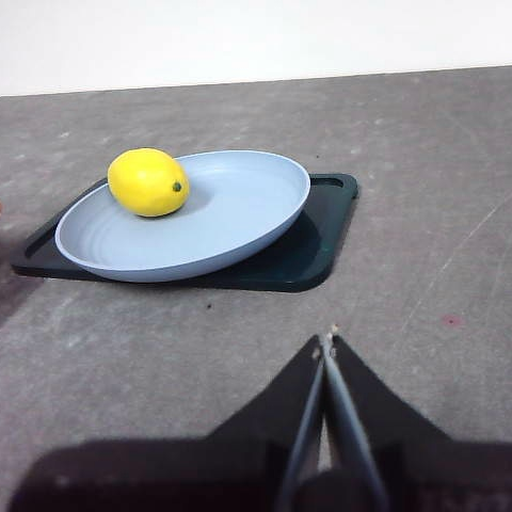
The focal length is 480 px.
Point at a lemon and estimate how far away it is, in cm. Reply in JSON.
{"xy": [147, 180], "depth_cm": 38.4}
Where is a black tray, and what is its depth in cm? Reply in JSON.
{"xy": [297, 261], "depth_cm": 34.5}
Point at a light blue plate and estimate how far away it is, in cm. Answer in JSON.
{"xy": [249, 194], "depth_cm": 42.6}
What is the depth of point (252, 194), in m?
0.424
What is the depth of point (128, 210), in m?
0.417
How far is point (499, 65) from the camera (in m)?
0.684
